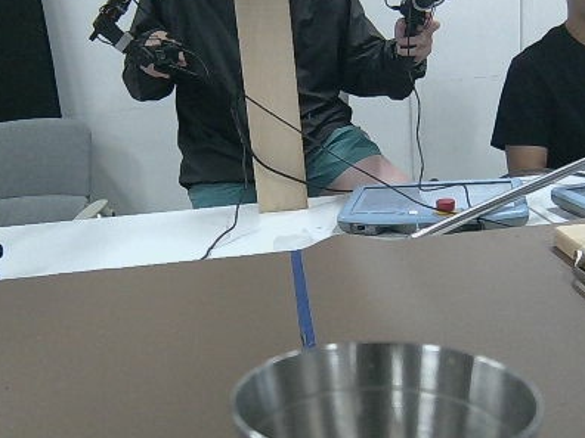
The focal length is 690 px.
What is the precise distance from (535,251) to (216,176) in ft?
3.587

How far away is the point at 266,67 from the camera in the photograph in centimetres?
123.5

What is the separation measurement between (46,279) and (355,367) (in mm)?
499

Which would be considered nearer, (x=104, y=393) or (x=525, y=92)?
(x=104, y=393)

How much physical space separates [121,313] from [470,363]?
1.267 ft

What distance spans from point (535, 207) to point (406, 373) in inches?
38.55

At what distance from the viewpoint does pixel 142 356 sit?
1.573 feet

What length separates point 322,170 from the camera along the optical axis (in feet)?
5.243

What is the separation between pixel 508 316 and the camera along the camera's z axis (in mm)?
482

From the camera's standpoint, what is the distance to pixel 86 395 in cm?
43.2

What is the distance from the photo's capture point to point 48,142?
2.243m

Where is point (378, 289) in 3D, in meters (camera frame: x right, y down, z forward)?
(0.071, 0.058, 0.559)

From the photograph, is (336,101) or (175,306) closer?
(175,306)

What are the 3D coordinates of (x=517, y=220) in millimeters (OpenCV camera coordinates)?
(338, 2, 1020)

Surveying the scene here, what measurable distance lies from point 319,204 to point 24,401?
922mm

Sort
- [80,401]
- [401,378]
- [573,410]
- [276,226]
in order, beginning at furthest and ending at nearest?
[276,226] → [80,401] → [573,410] → [401,378]

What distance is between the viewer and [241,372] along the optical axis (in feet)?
1.448

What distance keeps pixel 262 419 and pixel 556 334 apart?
11.33 inches

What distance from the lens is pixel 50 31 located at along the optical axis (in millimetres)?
2392

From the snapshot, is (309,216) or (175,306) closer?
(175,306)

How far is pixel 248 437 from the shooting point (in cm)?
20.1

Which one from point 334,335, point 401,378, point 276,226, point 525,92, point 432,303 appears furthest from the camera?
point 525,92

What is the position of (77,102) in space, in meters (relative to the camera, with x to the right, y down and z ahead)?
(-0.749, -0.406, 2.456)
